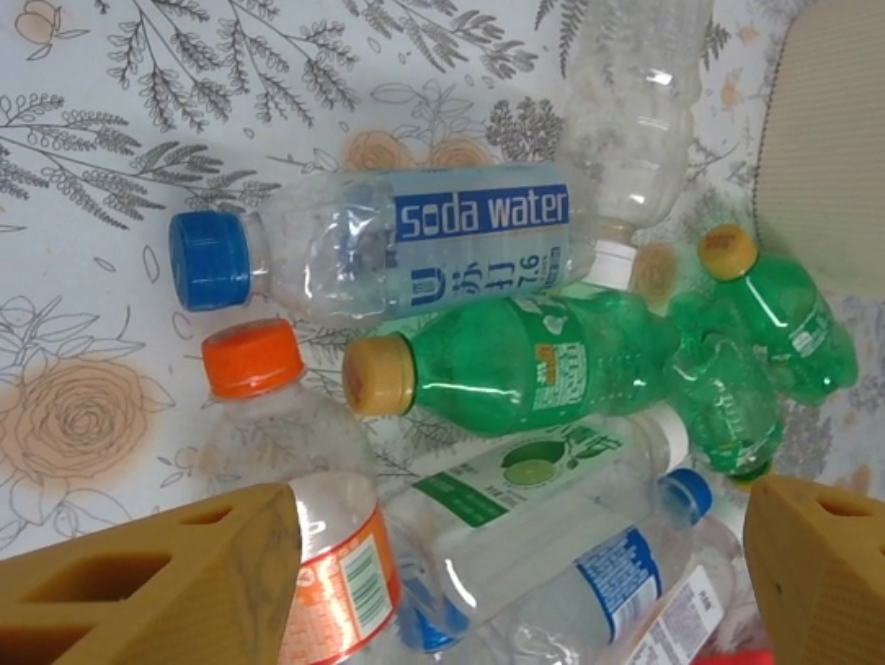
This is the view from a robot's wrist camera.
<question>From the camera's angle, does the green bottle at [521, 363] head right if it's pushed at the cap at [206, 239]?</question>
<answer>no</answer>
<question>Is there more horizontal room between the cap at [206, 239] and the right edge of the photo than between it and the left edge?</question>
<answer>yes</answer>
